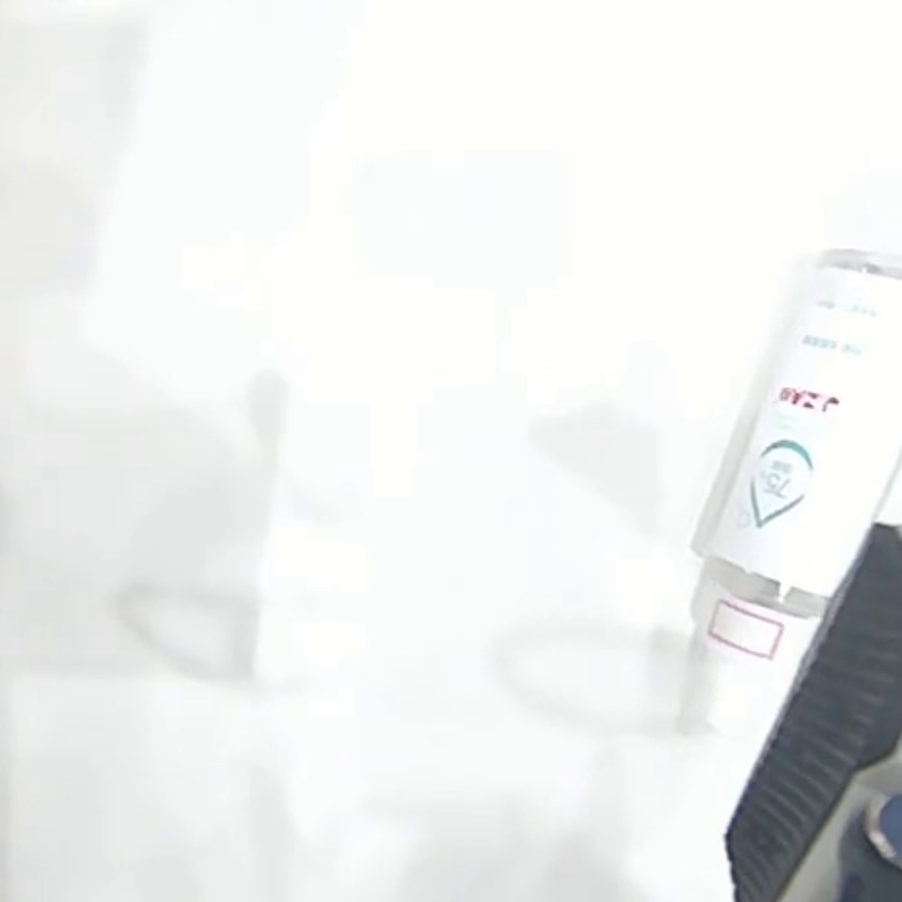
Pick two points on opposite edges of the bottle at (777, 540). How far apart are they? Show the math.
Physical size ≈ 15.4 cm
Edge pixels: (697, 728), (898, 258)
Size in pixels = √((898 − 697)² + (728 − 258)²) = 511 px
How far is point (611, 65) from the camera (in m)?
0.282
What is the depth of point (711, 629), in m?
0.272
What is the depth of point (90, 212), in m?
0.321
